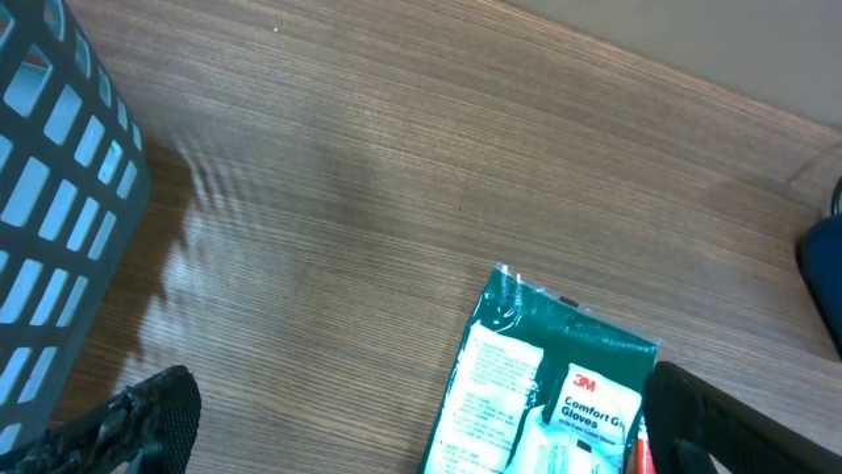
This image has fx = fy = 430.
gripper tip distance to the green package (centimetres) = 22
